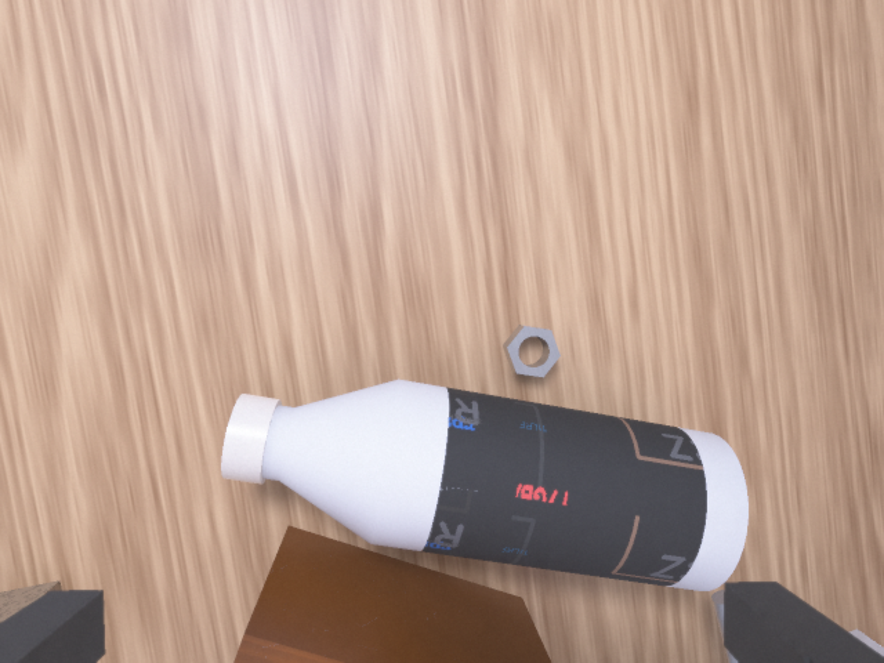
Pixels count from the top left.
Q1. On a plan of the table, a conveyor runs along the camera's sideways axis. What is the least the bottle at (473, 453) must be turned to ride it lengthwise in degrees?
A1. 11

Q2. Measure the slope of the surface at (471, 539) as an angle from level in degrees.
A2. 31

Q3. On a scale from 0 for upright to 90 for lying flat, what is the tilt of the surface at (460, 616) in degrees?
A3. 0

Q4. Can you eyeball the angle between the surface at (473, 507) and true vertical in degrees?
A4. 84

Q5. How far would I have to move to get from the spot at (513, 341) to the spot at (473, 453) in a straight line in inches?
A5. 2.4

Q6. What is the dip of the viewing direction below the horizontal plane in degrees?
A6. 83

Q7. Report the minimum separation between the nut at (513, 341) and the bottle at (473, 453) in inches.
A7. 0.5

